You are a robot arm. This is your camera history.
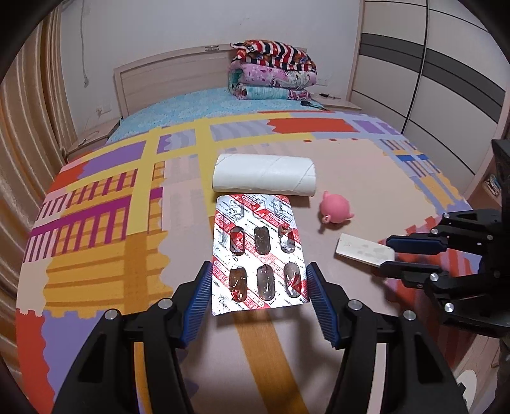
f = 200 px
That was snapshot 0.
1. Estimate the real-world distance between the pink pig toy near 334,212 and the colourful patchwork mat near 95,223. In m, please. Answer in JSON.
{"result_m": 0.257}
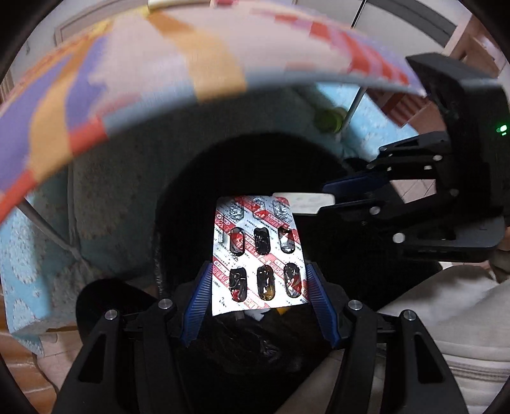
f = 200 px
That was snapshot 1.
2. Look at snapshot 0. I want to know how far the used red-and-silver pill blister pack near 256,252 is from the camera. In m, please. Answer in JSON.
{"result_m": 0.122}
